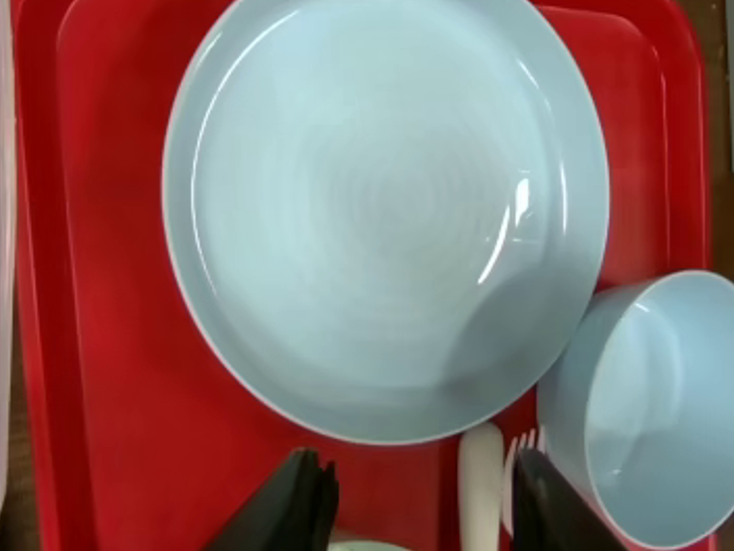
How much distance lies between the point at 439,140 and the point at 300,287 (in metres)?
0.082

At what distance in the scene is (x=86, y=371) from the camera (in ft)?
0.746

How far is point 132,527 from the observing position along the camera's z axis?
237mm

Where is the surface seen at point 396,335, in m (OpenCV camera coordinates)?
(0.012, 0.024, 0.271)

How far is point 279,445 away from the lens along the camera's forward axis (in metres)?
0.256

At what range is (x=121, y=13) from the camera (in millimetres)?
223

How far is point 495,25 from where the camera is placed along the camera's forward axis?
26.5 cm

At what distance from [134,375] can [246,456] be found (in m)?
0.050

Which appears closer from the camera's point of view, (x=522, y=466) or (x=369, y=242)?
(x=522, y=466)

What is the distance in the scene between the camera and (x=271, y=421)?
254 millimetres

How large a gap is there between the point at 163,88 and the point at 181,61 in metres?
0.012

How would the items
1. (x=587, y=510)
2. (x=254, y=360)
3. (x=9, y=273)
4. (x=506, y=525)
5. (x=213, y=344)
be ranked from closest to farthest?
(x=587, y=510)
(x=9, y=273)
(x=213, y=344)
(x=254, y=360)
(x=506, y=525)

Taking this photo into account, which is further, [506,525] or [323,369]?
[506,525]

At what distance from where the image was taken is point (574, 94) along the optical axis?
27.6 cm

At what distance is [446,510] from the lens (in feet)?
0.942

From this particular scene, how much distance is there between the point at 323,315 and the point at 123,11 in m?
0.124

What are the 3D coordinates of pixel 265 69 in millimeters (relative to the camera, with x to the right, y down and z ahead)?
(-36, -73, 239)

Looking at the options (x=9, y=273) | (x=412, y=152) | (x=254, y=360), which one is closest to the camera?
(x=9, y=273)

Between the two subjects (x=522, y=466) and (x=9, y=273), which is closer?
(x=522, y=466)

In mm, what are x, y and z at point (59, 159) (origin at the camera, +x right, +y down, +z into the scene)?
(-97, -37, 219)

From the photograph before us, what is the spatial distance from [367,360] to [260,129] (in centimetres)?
9.6

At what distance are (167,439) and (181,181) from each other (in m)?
0.088

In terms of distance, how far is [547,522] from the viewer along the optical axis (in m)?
0.070
